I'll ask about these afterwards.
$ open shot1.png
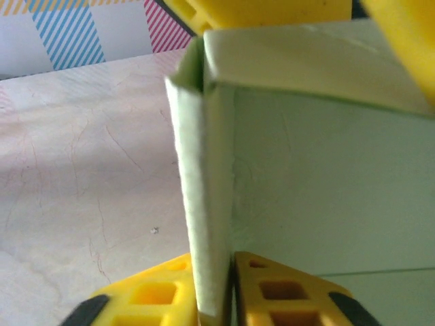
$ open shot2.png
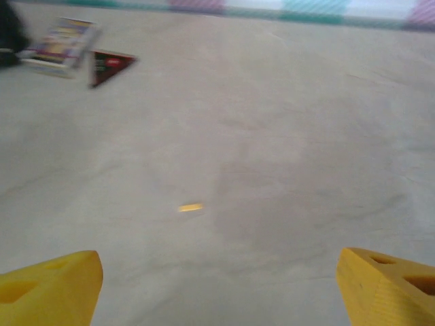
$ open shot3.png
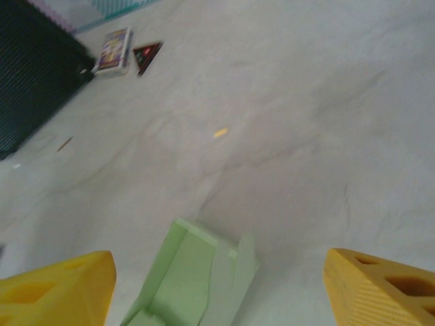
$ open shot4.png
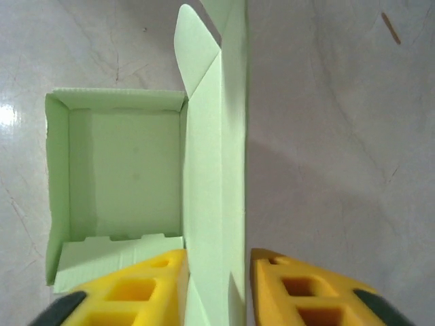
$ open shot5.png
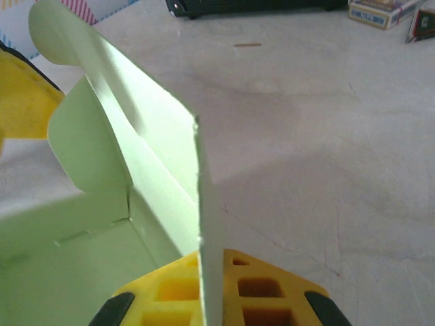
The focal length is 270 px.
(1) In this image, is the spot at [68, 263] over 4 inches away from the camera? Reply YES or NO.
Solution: YES
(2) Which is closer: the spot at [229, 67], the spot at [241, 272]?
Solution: I'd say the spot at [241, 272].
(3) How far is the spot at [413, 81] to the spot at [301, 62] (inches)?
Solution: Roughly 4.7 inches in a straight line.
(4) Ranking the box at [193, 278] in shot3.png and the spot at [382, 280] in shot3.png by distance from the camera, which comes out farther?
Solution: The box at [193, 278] in shot3.png is more distant.
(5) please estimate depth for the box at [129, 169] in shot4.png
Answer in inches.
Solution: The box at [129, 169] in shot4.png sits about 9.7 inches away.
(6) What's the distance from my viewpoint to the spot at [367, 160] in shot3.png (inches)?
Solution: It's about 11.2 inches away.
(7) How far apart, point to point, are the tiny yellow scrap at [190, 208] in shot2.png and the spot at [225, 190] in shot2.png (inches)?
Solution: The distance is about 1.5 inches.
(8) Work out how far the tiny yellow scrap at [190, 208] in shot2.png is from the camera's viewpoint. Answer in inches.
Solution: About 10.0 inches from the camera.
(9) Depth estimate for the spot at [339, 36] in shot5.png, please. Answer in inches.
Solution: Maybe 13.6 inches.
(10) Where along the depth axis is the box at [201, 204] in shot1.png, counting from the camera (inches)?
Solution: I'd say 2.0 inches.
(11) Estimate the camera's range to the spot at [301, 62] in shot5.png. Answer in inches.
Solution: That's 13.0 inches.
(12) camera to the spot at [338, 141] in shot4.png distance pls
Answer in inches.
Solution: The spot at [338, 141] in shot4.png sits about 11.2 inches away.
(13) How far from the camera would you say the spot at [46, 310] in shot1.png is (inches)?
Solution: 4.5 inches, roughly.
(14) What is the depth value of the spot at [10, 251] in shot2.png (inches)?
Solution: Around 9.4 inches.
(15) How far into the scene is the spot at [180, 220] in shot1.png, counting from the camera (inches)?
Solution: Its depth is about 5.9 inches.
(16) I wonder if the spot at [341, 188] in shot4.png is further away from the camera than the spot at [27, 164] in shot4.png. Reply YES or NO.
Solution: YES
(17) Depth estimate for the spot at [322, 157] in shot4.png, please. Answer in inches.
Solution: I'd estimate 11.1 inches.
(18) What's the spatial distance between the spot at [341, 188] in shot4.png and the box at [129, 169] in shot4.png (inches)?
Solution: ~8.6 inches
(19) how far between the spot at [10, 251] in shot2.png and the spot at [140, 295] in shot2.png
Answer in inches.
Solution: It's about 5.0 inches.
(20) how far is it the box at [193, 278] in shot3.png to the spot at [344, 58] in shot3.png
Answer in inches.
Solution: Just about 12.9 inches.
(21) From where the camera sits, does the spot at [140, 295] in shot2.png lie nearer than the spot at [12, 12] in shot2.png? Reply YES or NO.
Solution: YES
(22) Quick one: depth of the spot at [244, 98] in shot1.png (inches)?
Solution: Roughly 2.5 inches from the viewpoint.
